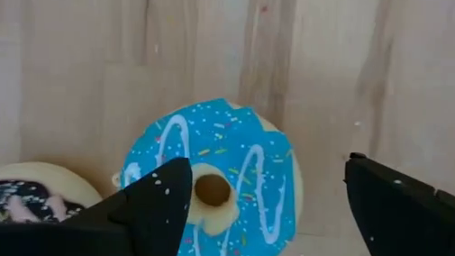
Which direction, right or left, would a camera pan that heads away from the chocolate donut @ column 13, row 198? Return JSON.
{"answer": "right"}
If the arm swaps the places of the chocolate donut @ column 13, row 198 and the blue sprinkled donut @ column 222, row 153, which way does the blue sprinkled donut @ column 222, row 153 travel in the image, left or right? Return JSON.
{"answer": "left"}
